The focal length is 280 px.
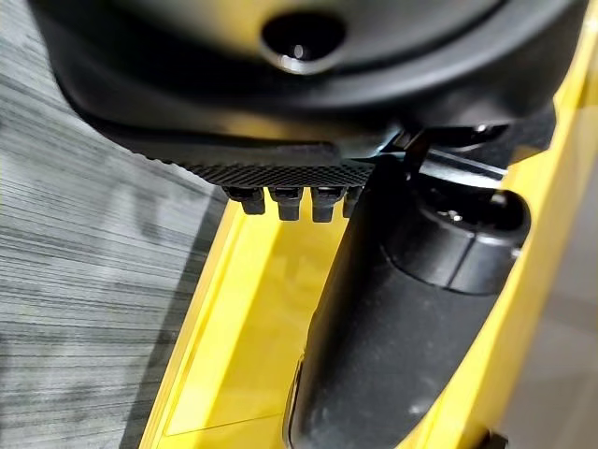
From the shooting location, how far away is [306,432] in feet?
0.307

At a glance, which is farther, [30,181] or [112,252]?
[112,252]

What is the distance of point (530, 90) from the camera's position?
47mm

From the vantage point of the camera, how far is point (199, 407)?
511 millimetres

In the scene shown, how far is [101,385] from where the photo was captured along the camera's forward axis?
0.583m

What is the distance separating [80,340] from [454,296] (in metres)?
0.703

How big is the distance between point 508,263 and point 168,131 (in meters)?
0.077

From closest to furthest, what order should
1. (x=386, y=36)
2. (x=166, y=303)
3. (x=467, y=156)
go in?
(x=386, y=36) → (x=467, y=156) → (x=166, y=303)

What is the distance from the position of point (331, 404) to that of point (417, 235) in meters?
0.059

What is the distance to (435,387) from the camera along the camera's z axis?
0.252 ft

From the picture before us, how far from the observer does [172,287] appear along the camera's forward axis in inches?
25.39

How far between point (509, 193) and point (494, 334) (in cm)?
21.9

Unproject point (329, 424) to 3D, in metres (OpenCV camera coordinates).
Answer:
(0.006, 0.059, 0.088)

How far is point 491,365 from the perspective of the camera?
258mm

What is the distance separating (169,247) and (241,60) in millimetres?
656

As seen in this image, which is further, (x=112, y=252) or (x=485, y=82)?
(x=112, y=252)

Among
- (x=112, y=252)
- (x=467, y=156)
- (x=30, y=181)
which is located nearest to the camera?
(x=467, y=156)

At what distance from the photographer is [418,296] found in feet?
0.217

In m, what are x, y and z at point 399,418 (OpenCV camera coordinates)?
(0.026, 0.053, 0.083)

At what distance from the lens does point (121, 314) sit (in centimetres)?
58.4

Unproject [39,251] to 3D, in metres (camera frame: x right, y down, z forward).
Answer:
(-0.466, 0.024, 0.481)

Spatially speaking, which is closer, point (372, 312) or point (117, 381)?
point (372, 312)

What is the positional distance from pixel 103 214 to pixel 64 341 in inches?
9.81
